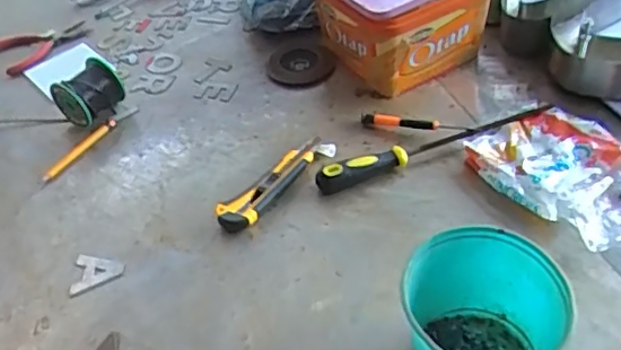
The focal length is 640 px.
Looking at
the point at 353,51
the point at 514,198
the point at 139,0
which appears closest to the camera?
the point at 514,198

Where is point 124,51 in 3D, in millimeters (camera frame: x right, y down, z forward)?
(-272, -181, 933)

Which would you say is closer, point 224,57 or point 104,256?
point 104,256

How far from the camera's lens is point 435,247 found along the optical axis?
0.54 m

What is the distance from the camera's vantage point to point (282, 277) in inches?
25.31

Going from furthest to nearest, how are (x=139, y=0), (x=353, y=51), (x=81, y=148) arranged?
1. (x=139, y=0)
2. (x=353, y=51)
3. (x=81, y=148)

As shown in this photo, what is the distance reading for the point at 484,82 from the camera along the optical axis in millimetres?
906

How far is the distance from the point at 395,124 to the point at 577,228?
0.831 feet

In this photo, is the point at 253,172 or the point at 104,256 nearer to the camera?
the point at 104,256

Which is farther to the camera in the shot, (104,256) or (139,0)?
(139,0)

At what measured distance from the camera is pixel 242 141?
2.592 ft

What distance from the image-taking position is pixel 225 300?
0.62 m

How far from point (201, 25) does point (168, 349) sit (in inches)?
21.35

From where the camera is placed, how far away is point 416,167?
0.74 m

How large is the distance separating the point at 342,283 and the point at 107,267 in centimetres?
24.5

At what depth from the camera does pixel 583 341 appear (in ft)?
1.87

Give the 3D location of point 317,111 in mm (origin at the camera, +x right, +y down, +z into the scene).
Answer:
(10, -83, 826)

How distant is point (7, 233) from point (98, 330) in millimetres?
198

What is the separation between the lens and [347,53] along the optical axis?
0.90 m

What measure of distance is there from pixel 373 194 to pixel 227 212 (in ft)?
0.54

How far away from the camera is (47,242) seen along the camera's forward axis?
27.77 inches

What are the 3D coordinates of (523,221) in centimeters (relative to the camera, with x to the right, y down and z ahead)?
(22.2, 4.9, 66.4)

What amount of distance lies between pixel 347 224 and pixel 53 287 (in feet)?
1.02
